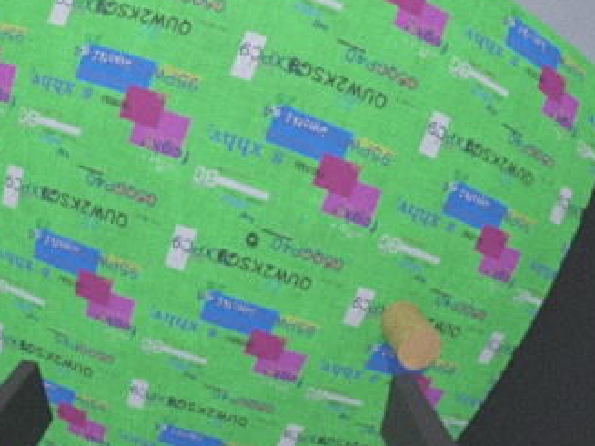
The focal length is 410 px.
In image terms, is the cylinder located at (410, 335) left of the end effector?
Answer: No.
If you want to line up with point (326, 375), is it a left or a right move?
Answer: Right.
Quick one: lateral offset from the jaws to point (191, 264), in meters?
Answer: 0.044 meters to the left.
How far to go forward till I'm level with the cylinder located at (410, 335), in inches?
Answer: Approx. 7.8 inches.
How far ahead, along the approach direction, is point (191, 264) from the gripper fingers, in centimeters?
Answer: Approx. 25.4 centimeters.
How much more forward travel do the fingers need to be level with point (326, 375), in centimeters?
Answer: Approx. 25.6 centimeters.
